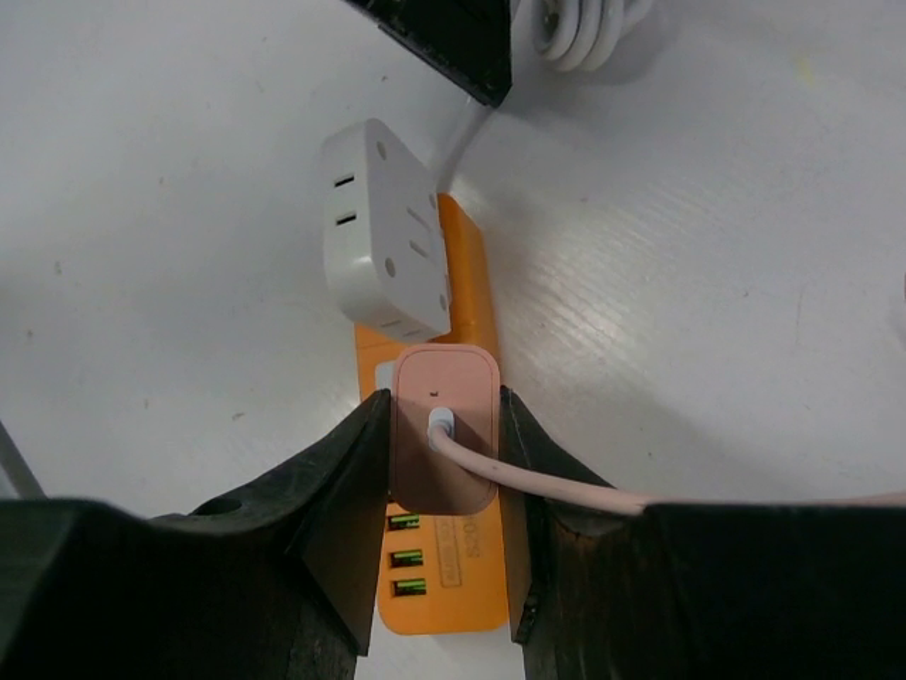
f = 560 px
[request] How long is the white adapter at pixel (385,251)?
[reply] 7.0 cm
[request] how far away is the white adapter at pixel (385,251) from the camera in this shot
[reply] 16.3 cm
